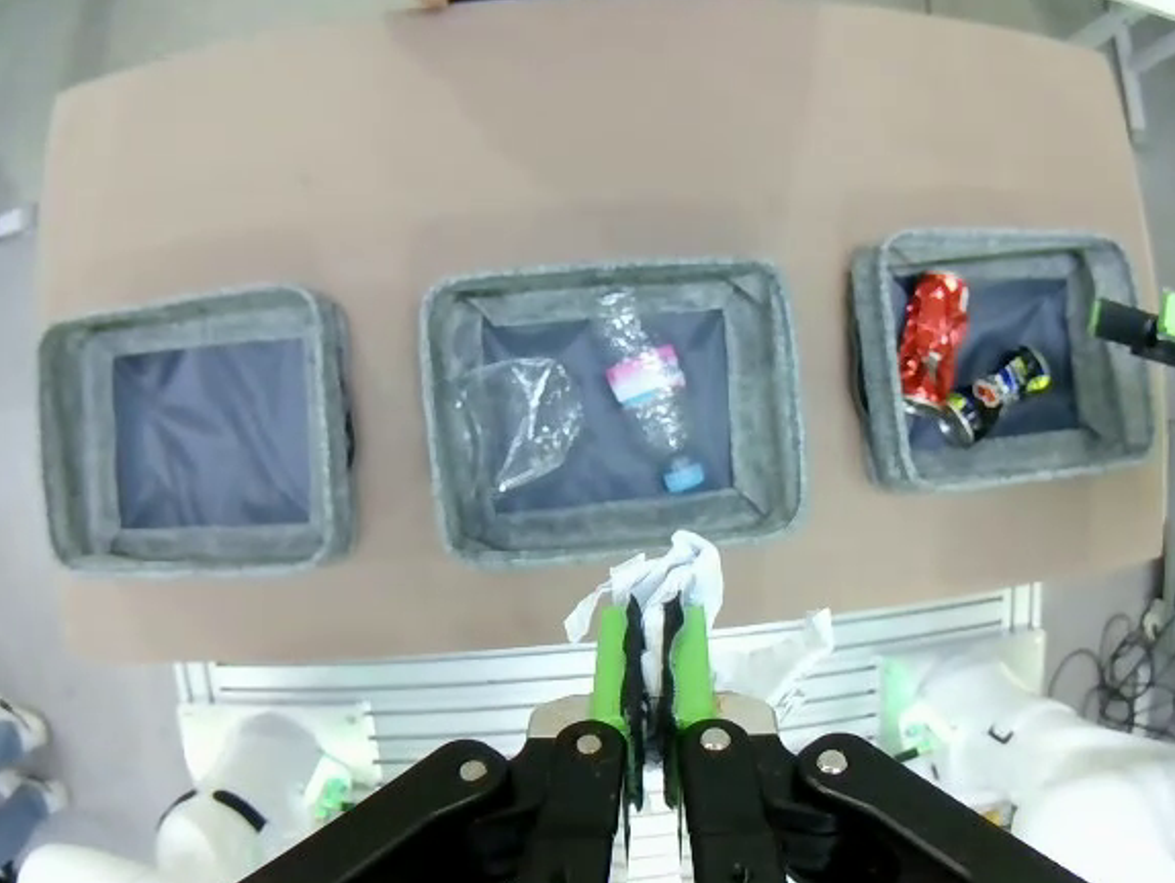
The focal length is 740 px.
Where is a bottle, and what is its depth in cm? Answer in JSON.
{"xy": [645, 373], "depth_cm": 57.7}
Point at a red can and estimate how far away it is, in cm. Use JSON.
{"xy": [940, 298], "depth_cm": 59.2}
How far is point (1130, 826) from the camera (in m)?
0.428
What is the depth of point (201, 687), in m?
0.746
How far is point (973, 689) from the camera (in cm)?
74.3
